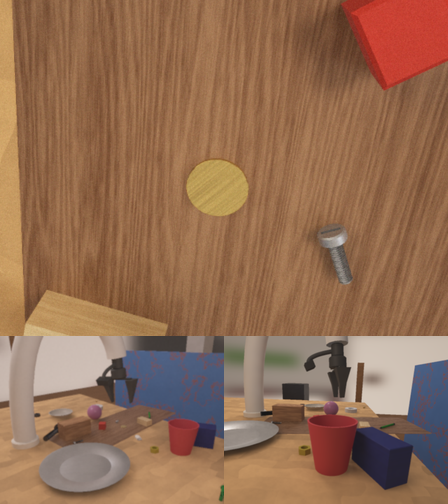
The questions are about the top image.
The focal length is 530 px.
**Question:** Is distance camera to the bolt at [336, 250] smaller than 50 cm?
**Answer:** Yes

**Question:** Out of pixel [26, 76] and the block at [405, 26], which one is the farther away? Answer in a sentence.
**Answer:** Measured from the camera, the farther of pixel [26, 76] and the block at [405, 26] is pixel [26, 76].

**Question:** pixel [378, 43] vs the coin at [217, 187], which is further away
Answer in a sentence.
**Answer:** Comparing how far pixel [378, 43] and the coin at [217, 187] are from the camera, the farther is the coin at [217, 187].

**Question:** Under 10 cm from the camera, pixel [65, 85]?
**Answer:** No

